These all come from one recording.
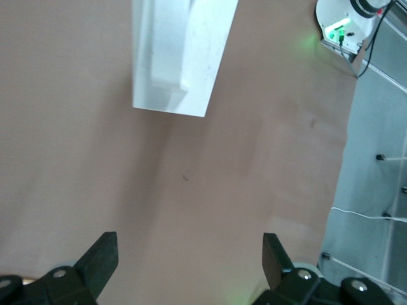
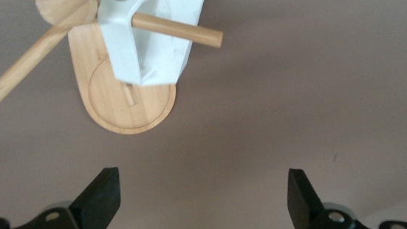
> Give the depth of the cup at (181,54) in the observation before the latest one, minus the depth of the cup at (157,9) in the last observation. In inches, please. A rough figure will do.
3 inches
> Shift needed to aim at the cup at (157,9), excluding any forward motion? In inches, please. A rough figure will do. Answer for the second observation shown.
left by 1 inch, up by 4 inches
